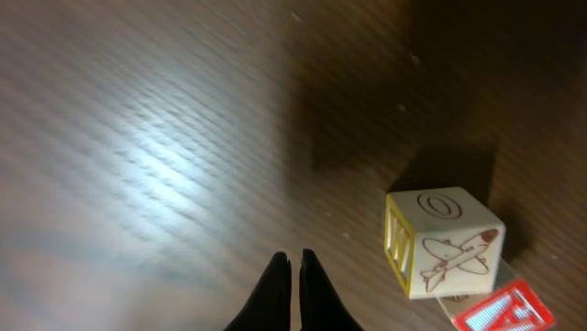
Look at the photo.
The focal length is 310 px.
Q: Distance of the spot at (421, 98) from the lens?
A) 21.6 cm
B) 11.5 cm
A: B
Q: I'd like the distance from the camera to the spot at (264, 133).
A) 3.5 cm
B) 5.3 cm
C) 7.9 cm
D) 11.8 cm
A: D
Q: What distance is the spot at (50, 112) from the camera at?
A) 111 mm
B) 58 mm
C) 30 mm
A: A
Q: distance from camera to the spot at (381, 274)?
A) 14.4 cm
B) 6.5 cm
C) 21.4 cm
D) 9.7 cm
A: A
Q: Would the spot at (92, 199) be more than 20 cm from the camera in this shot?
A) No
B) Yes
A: A
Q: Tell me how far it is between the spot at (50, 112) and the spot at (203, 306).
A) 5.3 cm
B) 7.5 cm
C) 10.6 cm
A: C
